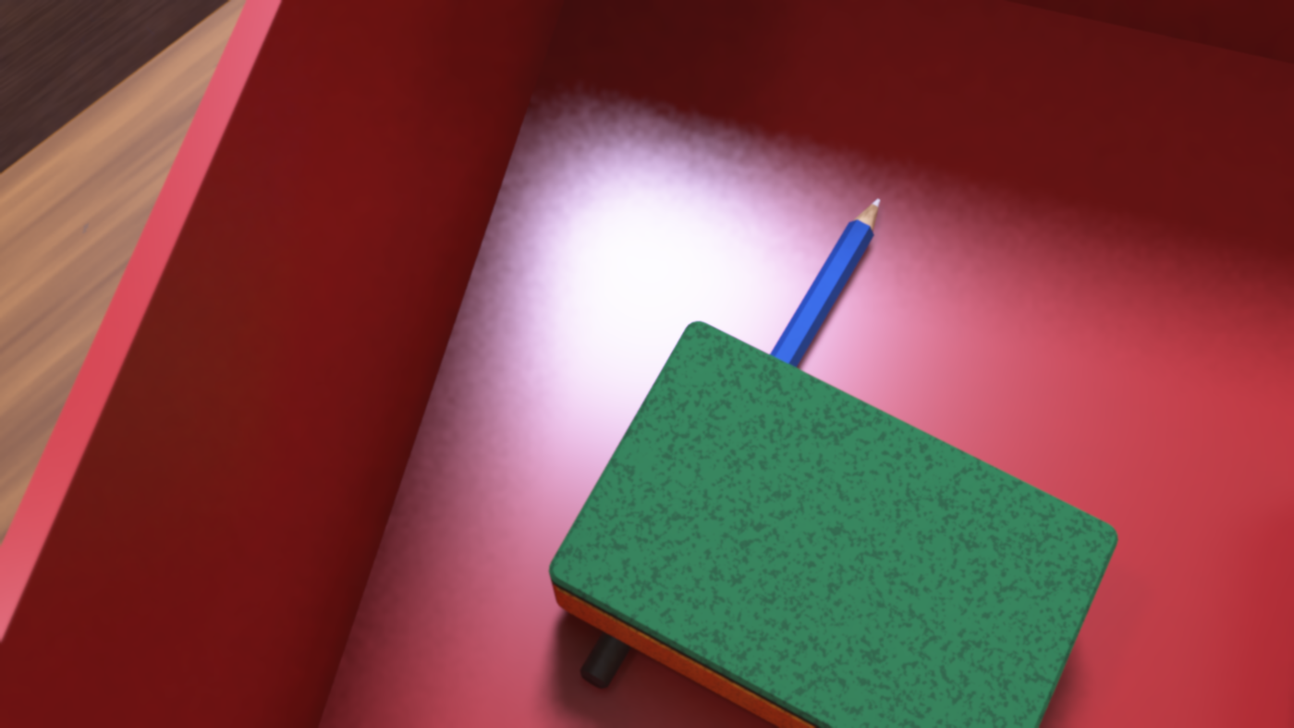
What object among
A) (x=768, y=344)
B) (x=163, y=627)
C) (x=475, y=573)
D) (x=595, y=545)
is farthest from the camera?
(x=768, y=344)

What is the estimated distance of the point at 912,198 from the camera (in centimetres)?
38.1

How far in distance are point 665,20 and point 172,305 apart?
24.3 cm

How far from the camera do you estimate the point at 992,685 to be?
0.954 feet

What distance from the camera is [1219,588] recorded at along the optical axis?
1.118 feet

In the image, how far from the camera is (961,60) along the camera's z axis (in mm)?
400

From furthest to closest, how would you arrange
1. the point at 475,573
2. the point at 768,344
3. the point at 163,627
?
1. the point at 768,344
2. the point at 475,573
3. the point at 163,627

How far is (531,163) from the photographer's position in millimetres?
382

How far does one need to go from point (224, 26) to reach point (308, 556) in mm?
188

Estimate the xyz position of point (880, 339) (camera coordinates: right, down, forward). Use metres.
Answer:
(0.060, -0.006, 0.364)

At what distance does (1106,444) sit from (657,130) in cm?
14.5

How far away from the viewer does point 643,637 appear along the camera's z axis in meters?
0.30

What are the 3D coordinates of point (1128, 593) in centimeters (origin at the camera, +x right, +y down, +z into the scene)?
(11.6, 5.5, 34.0)

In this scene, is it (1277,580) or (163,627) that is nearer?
(163,627)

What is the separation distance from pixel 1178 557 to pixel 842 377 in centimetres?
9.2

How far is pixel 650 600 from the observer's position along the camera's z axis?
11.66 inches

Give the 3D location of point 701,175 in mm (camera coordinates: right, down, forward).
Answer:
(15, -51, 382)

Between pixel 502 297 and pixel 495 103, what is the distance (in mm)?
50

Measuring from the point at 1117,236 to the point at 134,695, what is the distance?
0.28 meters

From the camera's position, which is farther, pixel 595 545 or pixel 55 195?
pixel 55 195

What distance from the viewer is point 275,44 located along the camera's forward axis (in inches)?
7.88

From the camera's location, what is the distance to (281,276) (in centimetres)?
22.6
